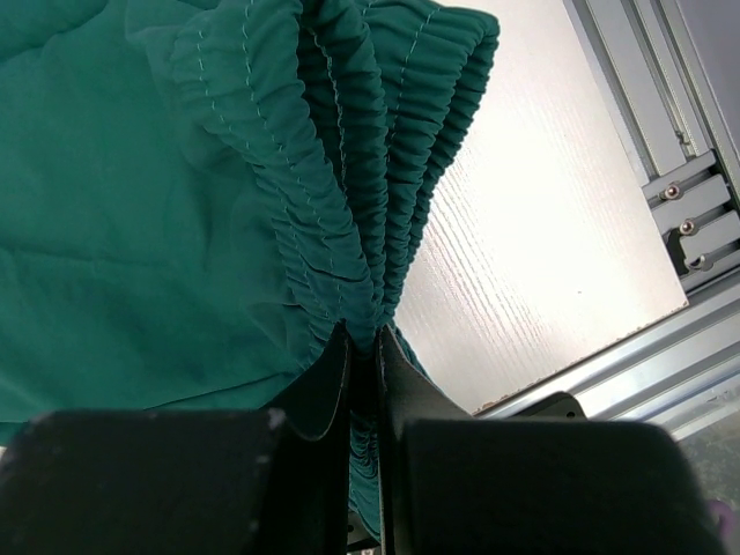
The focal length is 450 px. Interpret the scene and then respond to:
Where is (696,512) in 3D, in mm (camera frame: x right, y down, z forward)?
(22, 16, 30)

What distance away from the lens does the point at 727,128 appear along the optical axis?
314mm

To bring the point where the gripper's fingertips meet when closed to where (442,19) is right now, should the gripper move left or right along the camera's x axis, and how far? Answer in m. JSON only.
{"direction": "right", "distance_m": 0.024}

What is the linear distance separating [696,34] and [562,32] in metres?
0.097

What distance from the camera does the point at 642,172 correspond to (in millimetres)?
325

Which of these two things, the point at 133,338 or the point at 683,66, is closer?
the point at 133,338

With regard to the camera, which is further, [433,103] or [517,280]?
[517,280]

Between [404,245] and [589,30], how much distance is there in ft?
0.899

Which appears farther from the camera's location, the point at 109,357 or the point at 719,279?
the point at 719,279

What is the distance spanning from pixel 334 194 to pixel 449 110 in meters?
0.047

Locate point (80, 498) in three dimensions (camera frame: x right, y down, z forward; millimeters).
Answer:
(-20, 15, 31)

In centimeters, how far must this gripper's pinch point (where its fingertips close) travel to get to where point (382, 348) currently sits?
3.1

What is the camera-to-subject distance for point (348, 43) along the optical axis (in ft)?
0.399

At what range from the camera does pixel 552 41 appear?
310mm

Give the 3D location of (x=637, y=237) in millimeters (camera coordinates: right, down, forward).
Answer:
(198, -31, 328)

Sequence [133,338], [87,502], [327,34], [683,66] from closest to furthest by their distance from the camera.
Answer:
[87,502] → [327,34] → [133,338] → [683,66]

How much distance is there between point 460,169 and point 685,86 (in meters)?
0.174

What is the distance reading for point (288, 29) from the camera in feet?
0.372

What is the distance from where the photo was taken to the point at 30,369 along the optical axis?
0.757 ft

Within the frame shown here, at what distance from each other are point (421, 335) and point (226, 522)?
30.0cm

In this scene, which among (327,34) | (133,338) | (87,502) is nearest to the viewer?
(87,502)

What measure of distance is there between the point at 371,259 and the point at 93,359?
0.560 feet

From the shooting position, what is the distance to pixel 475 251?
322 mm

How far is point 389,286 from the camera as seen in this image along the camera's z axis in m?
0.149

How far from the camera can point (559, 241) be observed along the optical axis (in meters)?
0.325

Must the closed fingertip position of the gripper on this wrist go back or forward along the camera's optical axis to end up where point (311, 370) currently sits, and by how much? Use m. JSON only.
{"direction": "back", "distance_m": 0.047}

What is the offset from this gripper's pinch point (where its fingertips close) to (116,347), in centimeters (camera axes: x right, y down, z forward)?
(-12.1, 1.5, 7.5)
